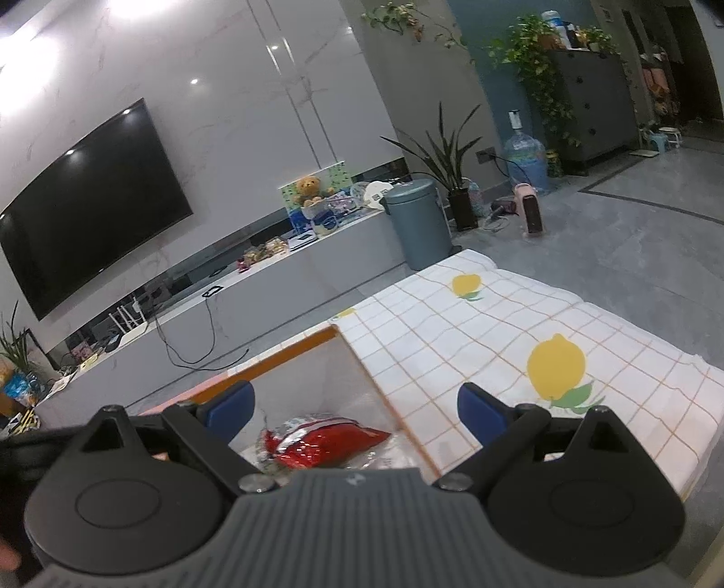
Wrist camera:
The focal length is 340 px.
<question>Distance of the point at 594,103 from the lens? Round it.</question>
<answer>Around 6 feet</answer>
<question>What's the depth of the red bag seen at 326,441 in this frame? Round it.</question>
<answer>Around 1 foot</answer>
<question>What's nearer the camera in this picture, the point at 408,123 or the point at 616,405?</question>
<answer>The point at 616,405</answer>
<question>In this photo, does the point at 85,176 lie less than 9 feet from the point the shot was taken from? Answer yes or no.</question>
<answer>Yes</answer>
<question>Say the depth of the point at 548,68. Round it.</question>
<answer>Around 5 feet</answer>
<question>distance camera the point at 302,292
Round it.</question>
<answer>Around 5 feet</answer>
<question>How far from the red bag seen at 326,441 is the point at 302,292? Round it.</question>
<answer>Around 4 feet</answer>
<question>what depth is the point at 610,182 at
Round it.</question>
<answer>Around 5 feet</answer>
